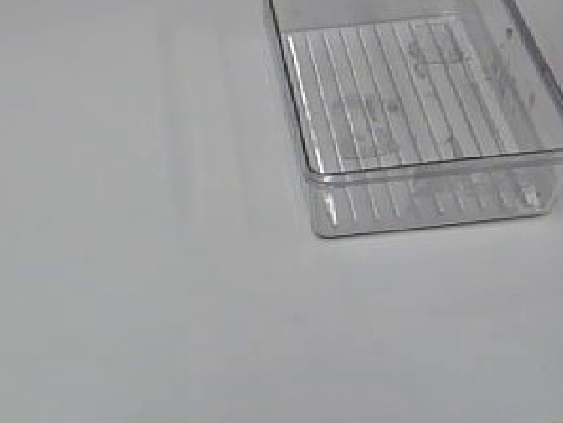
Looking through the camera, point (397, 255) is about 0.472 metres away.
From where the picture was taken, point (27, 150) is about 0.521 metres away.
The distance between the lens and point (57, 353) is 0.427 metres.
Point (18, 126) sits 0.534 metres from the camera.
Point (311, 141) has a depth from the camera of 0.527 metres.
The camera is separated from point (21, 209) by 0.489 metres.
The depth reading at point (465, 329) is 0.441 metres.
